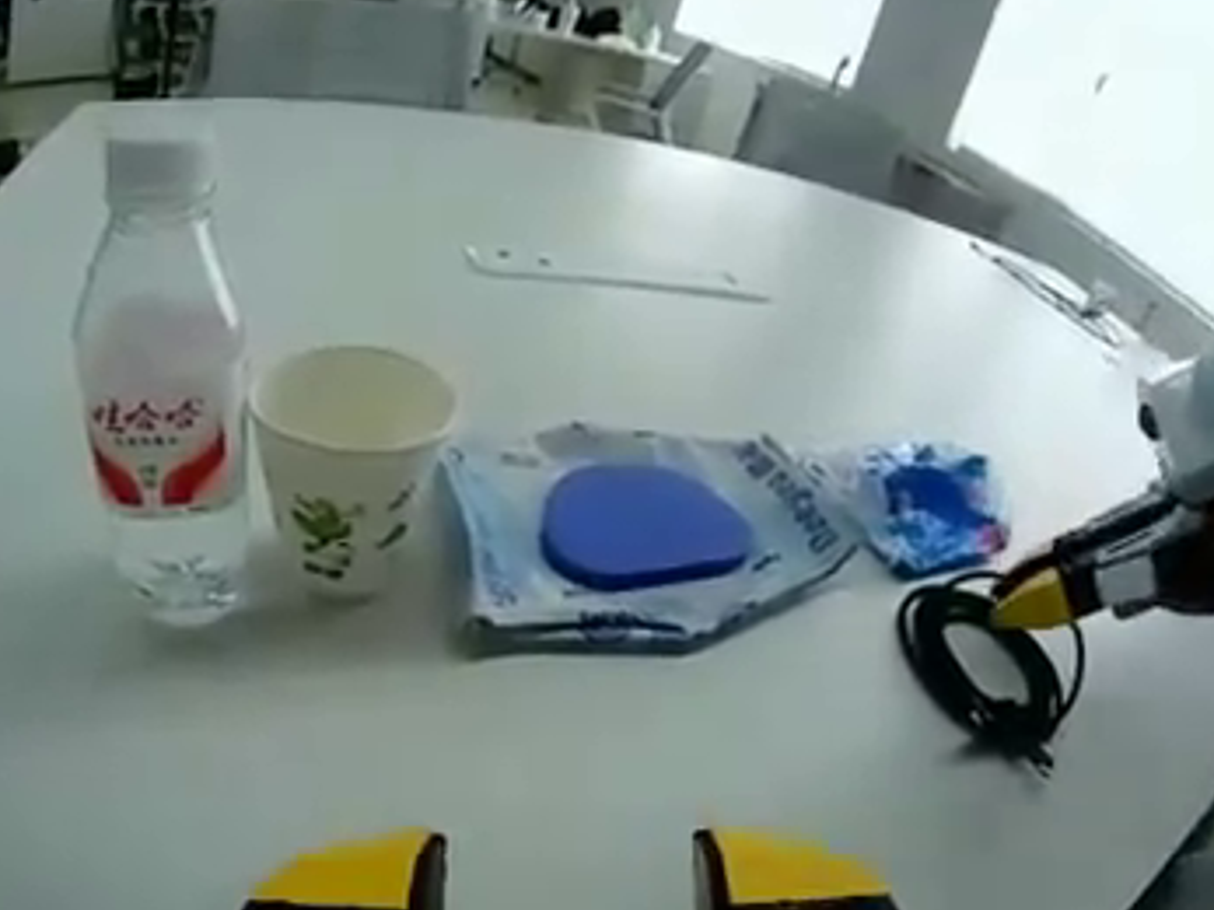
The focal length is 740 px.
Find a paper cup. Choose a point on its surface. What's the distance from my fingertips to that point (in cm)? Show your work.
Where the fingertips would meet: pixel (556, 797), depth ≈ 12.4 cm
Paper cup: pixel (351, 421), depth ≈ 27.8 cm
Ahead = object depth − fingertip depth = 27.8 − 12.4 = 15.4 cm
Right of the fingertips ≈ -8.3 cm
Down from the fingertips ≈ -8.6 cm
Total distance = √(ahead² + right² + down²) = √(15.4² + (-8.3)² + (-8.6)²) = 19.5 cm
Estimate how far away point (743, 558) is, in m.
0.35
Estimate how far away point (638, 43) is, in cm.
329.0
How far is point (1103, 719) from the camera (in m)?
0.34
